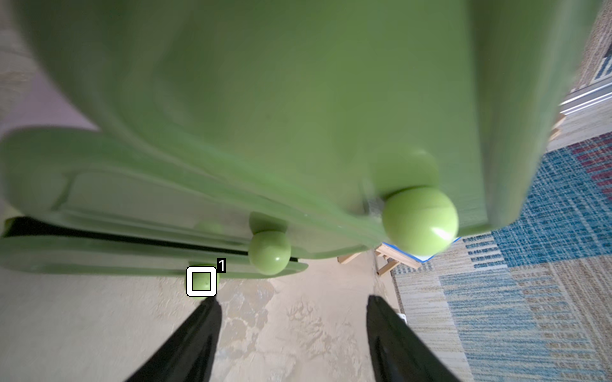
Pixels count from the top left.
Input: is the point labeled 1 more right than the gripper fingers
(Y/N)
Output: N.
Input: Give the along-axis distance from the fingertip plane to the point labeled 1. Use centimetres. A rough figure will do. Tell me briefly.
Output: 4 centimetres along the approach axis.
